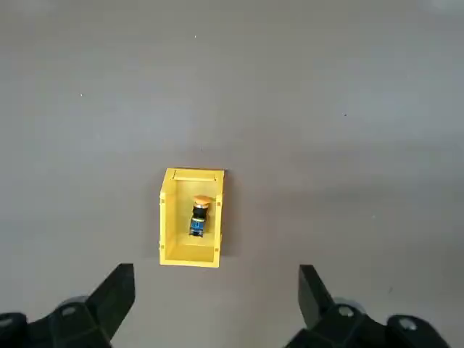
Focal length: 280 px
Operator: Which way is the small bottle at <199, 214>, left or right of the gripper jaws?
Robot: left
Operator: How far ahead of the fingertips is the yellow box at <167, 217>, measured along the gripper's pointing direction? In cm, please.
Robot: 38 centimetres
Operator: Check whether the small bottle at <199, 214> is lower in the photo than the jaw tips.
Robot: no
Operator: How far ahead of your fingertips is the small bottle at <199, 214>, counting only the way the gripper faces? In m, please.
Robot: 0.40 metres
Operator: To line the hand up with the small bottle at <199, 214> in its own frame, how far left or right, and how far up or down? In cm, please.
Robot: left: 7 centimetres and down: 7 centimetres
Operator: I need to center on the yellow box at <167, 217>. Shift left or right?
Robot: left
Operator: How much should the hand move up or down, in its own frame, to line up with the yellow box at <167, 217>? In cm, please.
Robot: down: 8 centimetres
